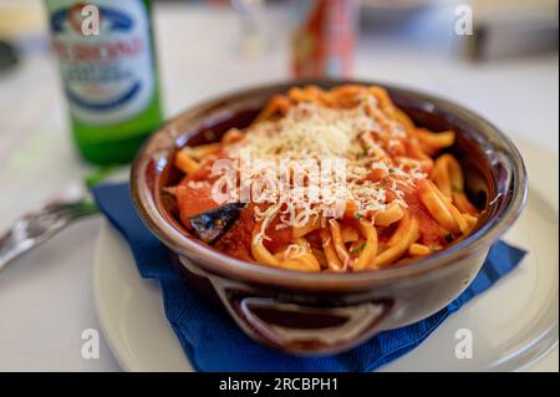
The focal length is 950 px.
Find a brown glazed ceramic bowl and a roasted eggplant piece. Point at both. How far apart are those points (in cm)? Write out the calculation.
Brown glazed ceramic bowl: pixel (332, 296), depth ≈ 34.6 cm
Roasted eggplant piece: pixel (215, 222), depth ≈ 40.0 cm
Gap across the image ≈ 5.3 cm
Depth gap = 40.0 - 34.6 = 5.4 cm
Total distance = √(gap across the image² + depth gap²) = √(5.3² + 5.4²) = 7.6 cm
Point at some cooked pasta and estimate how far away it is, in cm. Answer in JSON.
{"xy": [366, 194], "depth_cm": 40.0}
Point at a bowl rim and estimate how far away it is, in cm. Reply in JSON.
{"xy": [325, 280], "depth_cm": 34.2}
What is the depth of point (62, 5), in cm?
50.0
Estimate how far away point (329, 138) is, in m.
0.440
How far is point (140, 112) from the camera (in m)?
0.546
